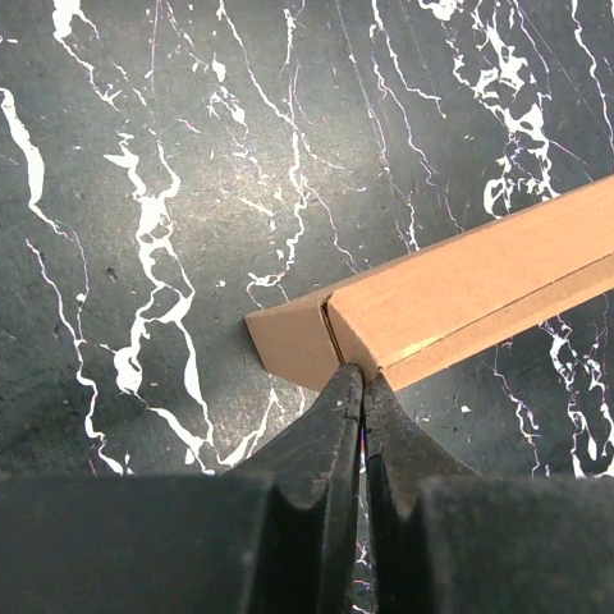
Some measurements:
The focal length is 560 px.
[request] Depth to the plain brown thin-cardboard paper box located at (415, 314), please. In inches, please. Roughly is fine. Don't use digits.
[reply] Six inches
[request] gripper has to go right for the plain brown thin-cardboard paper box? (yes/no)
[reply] Yes
